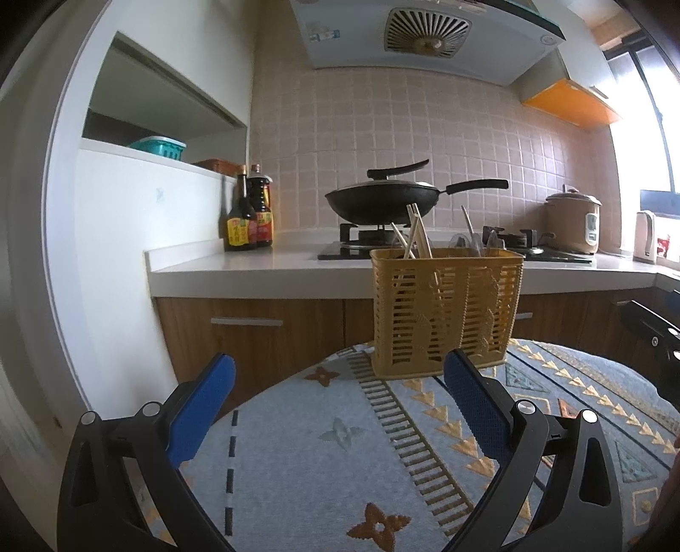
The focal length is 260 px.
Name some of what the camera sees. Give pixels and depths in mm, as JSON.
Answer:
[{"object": "black wok", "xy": [383, 199], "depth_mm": 568}, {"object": "kitchen counter", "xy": [255, 271], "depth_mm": 411}, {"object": "yellow slotted utensil basket", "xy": [444, 311], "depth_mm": 269}]

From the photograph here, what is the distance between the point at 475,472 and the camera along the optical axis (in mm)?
146

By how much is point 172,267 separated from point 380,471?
1.715 ft

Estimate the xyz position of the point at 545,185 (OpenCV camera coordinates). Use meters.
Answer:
(0.944, -0.443, 0.868)

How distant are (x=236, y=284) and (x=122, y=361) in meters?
0.271

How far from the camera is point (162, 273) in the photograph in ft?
1.388

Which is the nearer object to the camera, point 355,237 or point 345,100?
point 355,237

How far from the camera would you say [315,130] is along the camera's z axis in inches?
35.00

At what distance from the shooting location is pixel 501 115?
81.6cm

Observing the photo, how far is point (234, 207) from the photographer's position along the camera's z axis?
2.420 ft

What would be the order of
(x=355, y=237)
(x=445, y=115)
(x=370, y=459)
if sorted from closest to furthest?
(x=370, y=459)
(x=355, y=237)
(x=445, y=115)

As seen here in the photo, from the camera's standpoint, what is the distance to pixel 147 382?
0.394 meters

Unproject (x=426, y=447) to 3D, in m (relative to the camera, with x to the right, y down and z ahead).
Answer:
(0.075, 0.144, 0.185)

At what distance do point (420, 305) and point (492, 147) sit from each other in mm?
1004

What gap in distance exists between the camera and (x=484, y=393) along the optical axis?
7.1cm

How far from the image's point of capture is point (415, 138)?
87.7 centimetres

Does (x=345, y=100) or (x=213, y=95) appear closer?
(x=213, y=95)

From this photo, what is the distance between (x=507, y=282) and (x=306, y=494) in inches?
11.47
